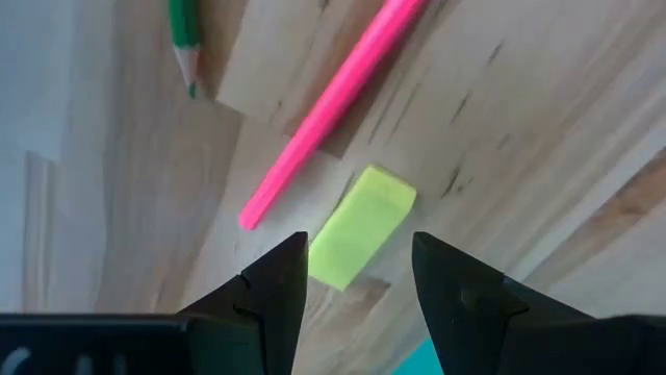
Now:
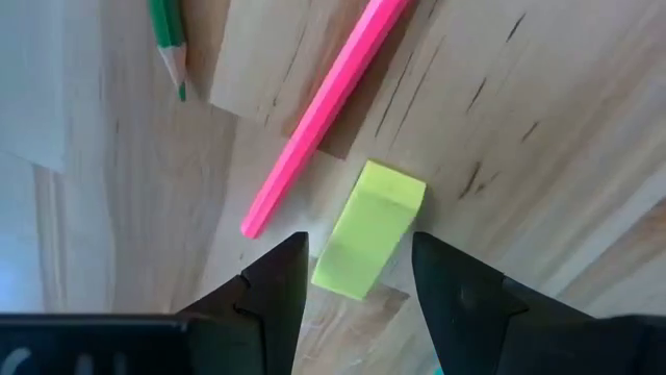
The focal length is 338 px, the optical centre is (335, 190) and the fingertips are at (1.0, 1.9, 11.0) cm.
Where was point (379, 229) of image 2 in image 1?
[369, 223]
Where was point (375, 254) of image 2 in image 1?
[364, 248]
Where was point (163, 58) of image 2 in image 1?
[177, 57]
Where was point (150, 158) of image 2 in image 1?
[152, 152]
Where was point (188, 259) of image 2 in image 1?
[182, 250]
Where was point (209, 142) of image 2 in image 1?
[214, 138]
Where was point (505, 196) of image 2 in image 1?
[479, 197]
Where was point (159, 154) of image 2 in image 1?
[162, 148]
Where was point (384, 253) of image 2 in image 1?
[372, 247]
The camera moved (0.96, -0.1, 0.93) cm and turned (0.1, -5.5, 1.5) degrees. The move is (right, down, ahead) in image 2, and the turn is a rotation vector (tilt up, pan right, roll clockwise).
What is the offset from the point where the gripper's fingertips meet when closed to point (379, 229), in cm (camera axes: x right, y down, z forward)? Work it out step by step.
Match in image 1: (369, 223)
Lens distortion: small
Corrected for the turn = (369, 223) rotated by (-0.1, 5.5, -1.5) degrees = (403, 223)
Disparity in x = 403 − 379 = 24 px
Pixels from centre = 403 − 335 = 68 px
Depth = (focal length × move right − pixels from centre × move ahead) ÷ disparity = (338 × 0.96 − 68 × 0.93) ÷ 24 = (324.48 − 63.24) ÷ 24 = 261.24 ÷ 24 = 10.9 cm
Right of the camera = (x − centre x) × depth ÷ focal length = (379 − 335) × 10.9 ÷ 338 = 1.4 cm
Down from the camera = (y − centre y) × depth ÷ focal length = (229 − 190) × 10.9 ÷ 338 = 1.3 cm
Offset = (right, down, depth) − fingertips = (1.4, 1.3, 10.9) − (1.0, 1.9, 11.0) = (0.4, -0.6, -0.1) cm
Is that point where the fingertips would close? yes
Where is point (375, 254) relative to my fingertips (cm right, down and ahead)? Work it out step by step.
Match in image 1: (364, 248)
Lens distortion: small
Corrected for the turn = (364, 248) rotated by (-0.1, 5.5, -1.5) degrees = (399, 248)
Disparity in x = 399 − 375 = 24 px
Pixels from centre = 399 − 335 = 64 px
Depth = (focal length × move right − pixels from centre × move ahead) ÷ disparity = (338 × 0.96 − 64 × 0.93) ÷ 24 = (324.48 − 59.52) ÷ 24 = 264.96 ÷ 24 = 11.0 cm
Right of the camera = (x − centre x) × depth ÷ focal length = (375 − 335) × 11.0 ÷ 338 = 1.3 cm
Down from the camera = (y − centre y) × depth ÷ focal length = (254 − 190) × 11.0 ÷ 338 = 2.1 cm
Offset = (right, down, depth) − fingertips = (1.3, 2.1, 11.0) − (1.0, 1.9, 11.0) = (0.3, 0.2, 0.0) cm
Is that point where the fingertips would close? yes
